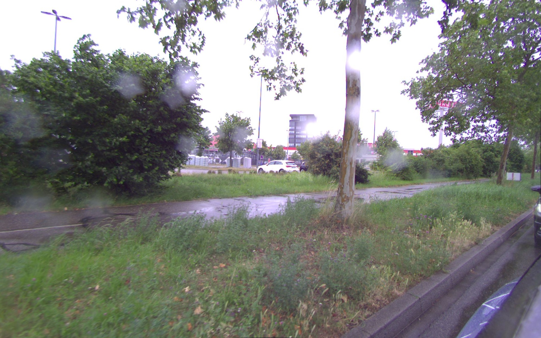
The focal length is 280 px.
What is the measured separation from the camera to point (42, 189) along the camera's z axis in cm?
808

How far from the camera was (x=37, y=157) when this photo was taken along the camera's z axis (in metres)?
7.45

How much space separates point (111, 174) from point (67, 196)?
4.57ft

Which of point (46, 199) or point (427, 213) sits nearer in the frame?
point (427, 213)

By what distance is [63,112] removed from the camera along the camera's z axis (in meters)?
7.61

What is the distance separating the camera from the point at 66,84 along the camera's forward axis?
26.6 feet

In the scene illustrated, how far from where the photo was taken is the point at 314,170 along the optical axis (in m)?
18.7

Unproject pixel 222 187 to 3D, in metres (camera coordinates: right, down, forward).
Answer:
(-1.92, 0.91, 12.18)

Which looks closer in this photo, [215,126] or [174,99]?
[174,99]

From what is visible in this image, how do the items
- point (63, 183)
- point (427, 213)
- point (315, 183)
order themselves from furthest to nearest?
point (315, 183)
point (63, 183)
point (427, 213)

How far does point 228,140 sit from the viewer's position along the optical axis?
3694 cm

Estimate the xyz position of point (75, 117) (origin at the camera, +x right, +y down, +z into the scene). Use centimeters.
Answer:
(-518, -125, 756)

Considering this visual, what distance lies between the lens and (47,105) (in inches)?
333

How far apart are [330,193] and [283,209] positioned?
2.18 m

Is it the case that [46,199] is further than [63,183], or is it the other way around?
[63,183]

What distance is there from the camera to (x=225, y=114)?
37275 mm

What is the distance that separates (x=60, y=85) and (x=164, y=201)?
14.1ft

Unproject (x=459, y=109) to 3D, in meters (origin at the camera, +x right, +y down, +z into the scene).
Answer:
(11.19, -3.16, 16.28)

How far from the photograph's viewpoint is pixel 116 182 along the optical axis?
8403mm

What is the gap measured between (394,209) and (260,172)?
1481cm

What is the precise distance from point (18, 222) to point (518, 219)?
38.2 feet

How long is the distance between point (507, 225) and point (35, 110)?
486 inches

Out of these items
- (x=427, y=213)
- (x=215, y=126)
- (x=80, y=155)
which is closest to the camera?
(x=427, y=213)
